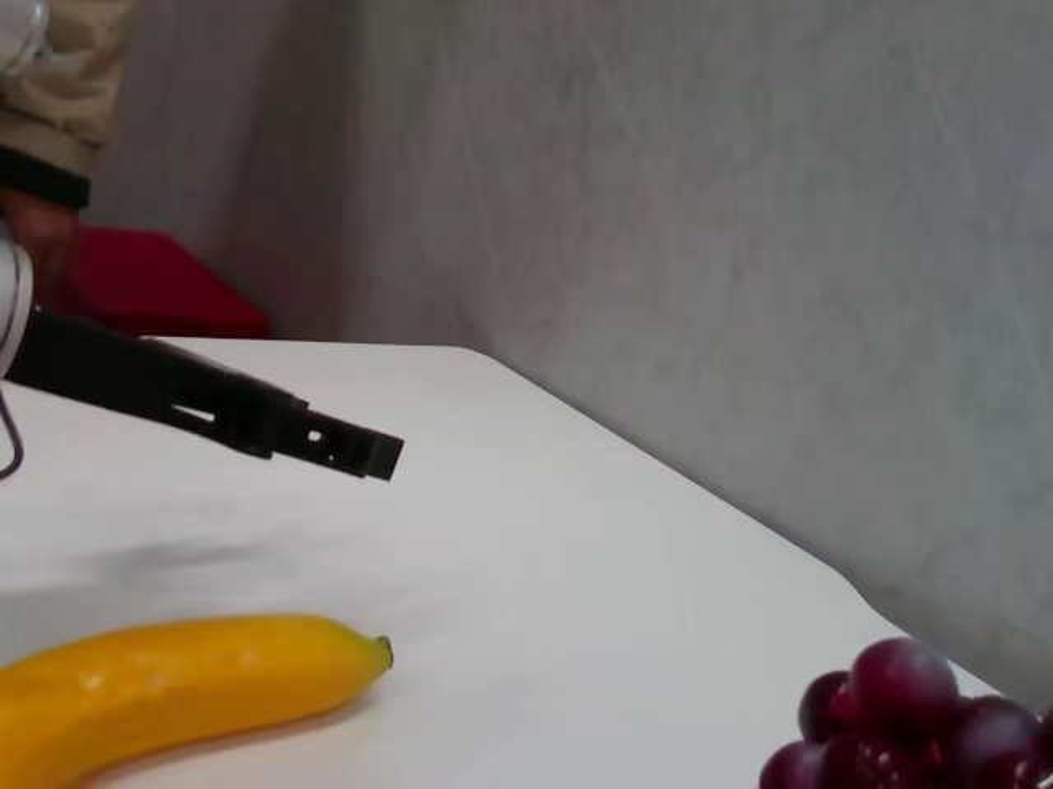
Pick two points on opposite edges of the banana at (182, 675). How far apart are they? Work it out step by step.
Real size: about 4.1 cm
Edge pixels: (168, 625), (202, 740)
Apparent size = sqrt((202 - 168)^2 + (740 - 625)^2) = 120 px
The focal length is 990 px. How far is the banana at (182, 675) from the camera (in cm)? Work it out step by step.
Distance = focal length * real size / apparent size = 990 * 4.1 / 120 = 33.8 cm
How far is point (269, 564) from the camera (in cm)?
48.2
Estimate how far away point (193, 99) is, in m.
1.322
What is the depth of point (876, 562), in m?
0.661
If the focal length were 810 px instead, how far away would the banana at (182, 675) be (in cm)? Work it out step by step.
Distance = focal length * real size / apparent size = 810 * 4.1 / 120 = 27.7 cm
